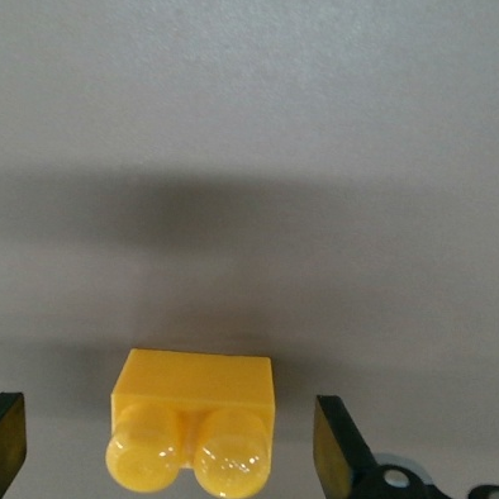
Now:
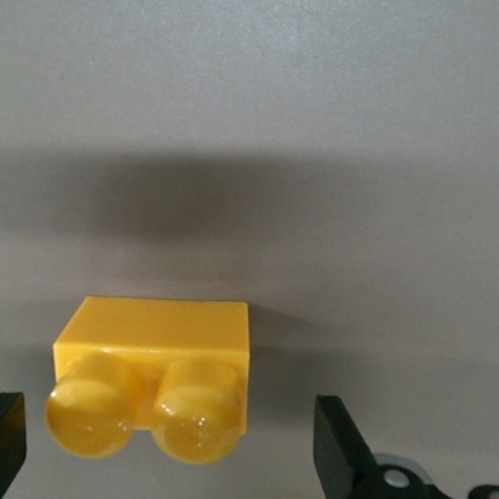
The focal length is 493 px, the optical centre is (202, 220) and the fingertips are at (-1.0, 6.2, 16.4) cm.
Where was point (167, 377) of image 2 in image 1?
[206, 425]
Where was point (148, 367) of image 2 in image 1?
[189, 414]
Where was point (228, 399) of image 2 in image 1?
[257, 445]
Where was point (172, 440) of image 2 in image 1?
[213, 479]
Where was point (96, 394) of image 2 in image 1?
[149, 439]
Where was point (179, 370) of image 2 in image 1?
[216, 420]
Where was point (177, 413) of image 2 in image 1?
[217, 458]
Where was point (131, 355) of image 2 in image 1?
[175, 405]
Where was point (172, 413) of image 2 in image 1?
[213, 457]
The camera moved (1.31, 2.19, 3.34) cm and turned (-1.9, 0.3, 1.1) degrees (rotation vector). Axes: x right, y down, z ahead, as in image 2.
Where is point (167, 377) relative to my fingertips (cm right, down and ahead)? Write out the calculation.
Match in image 1: (206, 425)
Lens distortion: small
Without the rotation = (206, 425) rotated by (1.9, -0.3, -1.1) degrees = (207, 406)
Parallax in x = 207 - 167 = 40 px
Pixels from centre = 207 - 202 = 5 px
Depth = (focal length · move right - pixels from centre · move ahead) / parallax = (493 · 1.31 - 5 · 3.34) / 40 = (645.83 - 16.7) / 40 = 629.13 / 40 = 15.7 cm
Right of the camera = (x - centre x) · depth / focal length = (167 - 202) · 15.7 / 493 = -1.1 cm
Down from the camera = (y - centre y) · depth / focal length = (377 - 220) · 15.7 / 493 = 5.0 cm
Offset = (right, down, depth) - fingertips = (-1.1, 5.0, 15.7) - (-1.0, 6.2, 16.4) = (-0.1, -1.2, -0.7) cm
Is that point where the fingertips would close? maybe
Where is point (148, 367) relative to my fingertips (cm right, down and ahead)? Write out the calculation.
Match in image 1: (189, 414)
Lens distortion: small
Without the rotation = (189, 414) rotated by (1.9, -0.3, -1.1) degrees = (190, 396)
Parallax in x = 190 - 148 = 42 px
Pixels from centre = 190 - 202 = -12 px
Depth = (focal length · move right - pixels from centre · move ahead) / parallax = (493 · 1.31 - (-12) · 3.34) / 42 = (645.83 - (-40.08)) / 42 = 685.91 / 42 = 16.3 cm
Right of the camera = (x - centre x) · depth / focal length = (148 - 202) · 16.3 / 493 = -1.8 cm
Down from the camera = (y - centre y) · depth / focal length = (367 - 220) · 16.3 / 493 = 4.9 cm
Offset = (right, down, depth) - fingertips = (-1.8, 4.9, 16.3) - (-1.0, 6.2, 16.4) = (-0.8, -1.3, -0.1) cm
Is that point where the fingertips would close? maybe
